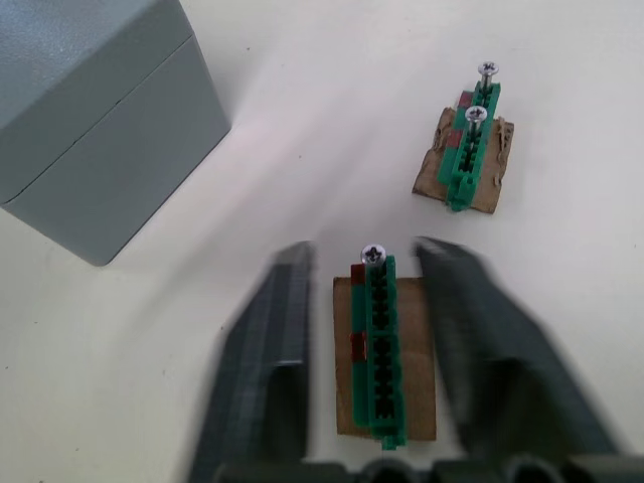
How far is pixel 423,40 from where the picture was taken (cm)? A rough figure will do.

Close to 17 centimetres.

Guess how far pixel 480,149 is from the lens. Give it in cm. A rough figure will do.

That's 13 centimetres.

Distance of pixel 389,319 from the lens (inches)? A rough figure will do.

Looks like 4 inches.

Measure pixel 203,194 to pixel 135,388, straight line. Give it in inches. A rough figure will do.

~3 inches

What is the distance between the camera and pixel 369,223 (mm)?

Roughly 134 millimetres from the viewpoint.

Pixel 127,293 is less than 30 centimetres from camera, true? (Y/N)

Y

